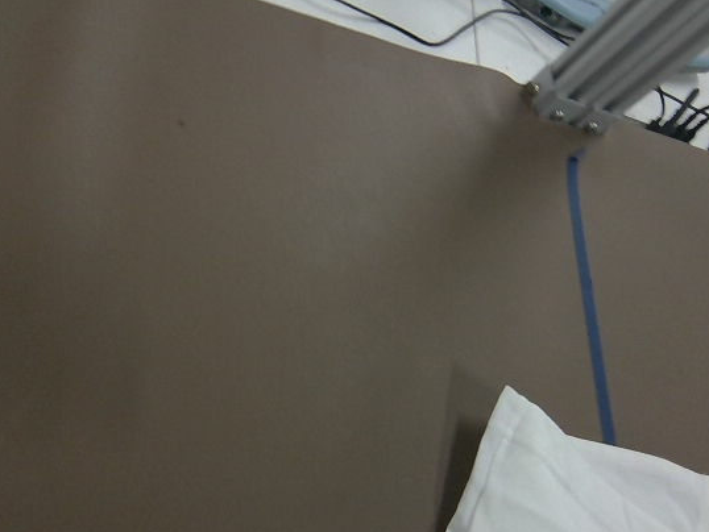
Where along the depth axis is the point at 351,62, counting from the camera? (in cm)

Estimated at 42.6 centimeters.

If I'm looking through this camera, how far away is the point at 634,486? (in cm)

That's 35.0 centimeters.

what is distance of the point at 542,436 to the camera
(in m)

It's about 0.335 meters away.

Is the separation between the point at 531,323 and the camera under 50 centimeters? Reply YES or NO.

YES.

